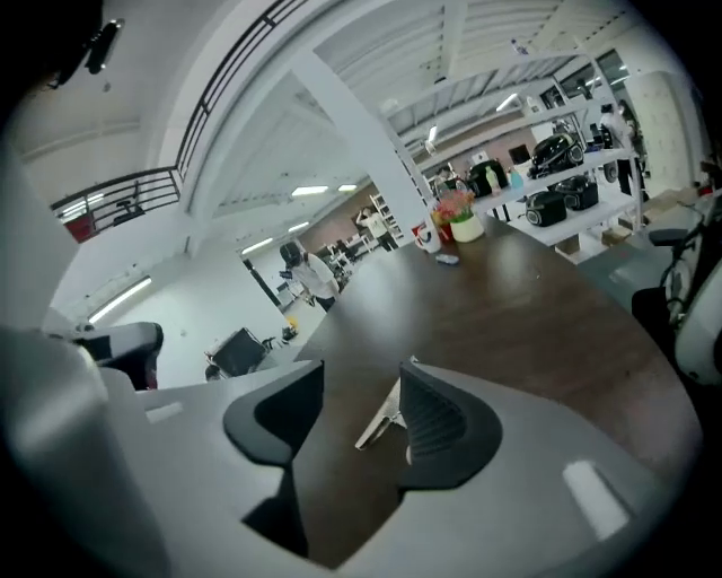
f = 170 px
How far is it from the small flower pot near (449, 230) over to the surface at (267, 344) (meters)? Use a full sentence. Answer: The distance separating the small flower pot near (449, 230) and the surface at (267, 344) is roughly 3.582 meters.
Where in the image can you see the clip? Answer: (381, 420)
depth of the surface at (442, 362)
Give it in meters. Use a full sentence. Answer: In camera coordinates, the surface at (442, 362) has a depth of 0.266 meters.
